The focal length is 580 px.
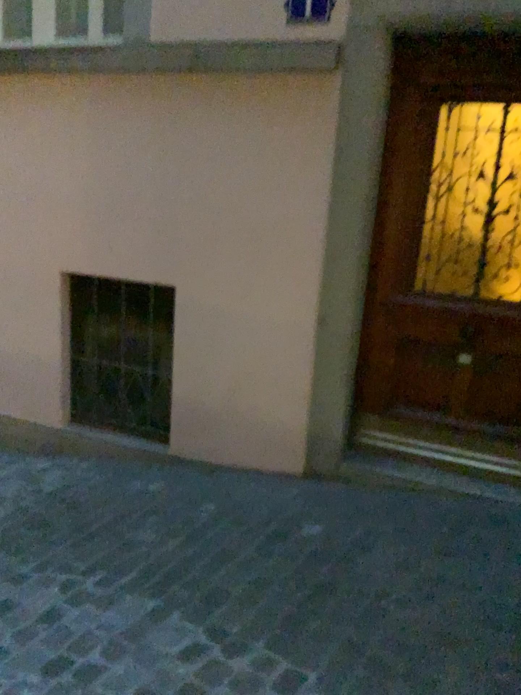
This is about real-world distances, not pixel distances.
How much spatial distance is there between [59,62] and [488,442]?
295 centimetres

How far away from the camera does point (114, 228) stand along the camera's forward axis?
3.19 m

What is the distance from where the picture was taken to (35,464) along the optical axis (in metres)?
3.35

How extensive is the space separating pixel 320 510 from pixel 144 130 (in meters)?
2.08

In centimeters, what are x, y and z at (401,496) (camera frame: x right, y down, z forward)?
(66, 73, 271)

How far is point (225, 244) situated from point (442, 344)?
3.92 ft

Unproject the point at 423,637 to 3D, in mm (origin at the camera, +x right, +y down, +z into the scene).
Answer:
(507, 923, 1807)

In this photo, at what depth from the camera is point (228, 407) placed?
3137 mm

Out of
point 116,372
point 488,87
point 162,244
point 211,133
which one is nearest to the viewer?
point 488,87

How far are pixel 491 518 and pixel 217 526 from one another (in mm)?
1172

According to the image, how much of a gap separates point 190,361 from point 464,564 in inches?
65.9

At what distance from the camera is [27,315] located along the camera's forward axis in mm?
3551

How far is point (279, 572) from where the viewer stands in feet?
7.11

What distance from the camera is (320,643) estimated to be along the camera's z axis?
1.80m

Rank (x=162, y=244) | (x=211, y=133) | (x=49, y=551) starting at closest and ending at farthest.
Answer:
(x=49, y=551)
(x=211, y=133)
(x=162, y=244)

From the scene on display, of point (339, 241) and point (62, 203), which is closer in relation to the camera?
point (339, 241)

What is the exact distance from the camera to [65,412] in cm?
361

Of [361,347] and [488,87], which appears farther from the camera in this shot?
[361,347]

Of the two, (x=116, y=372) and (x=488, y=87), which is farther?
(x=116, y=372)

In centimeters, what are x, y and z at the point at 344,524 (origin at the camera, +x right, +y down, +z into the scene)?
(36, 79, 249)

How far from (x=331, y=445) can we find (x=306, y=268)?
902 millimetres

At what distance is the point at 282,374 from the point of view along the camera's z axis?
299 centimetres

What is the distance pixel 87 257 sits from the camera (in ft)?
10.8
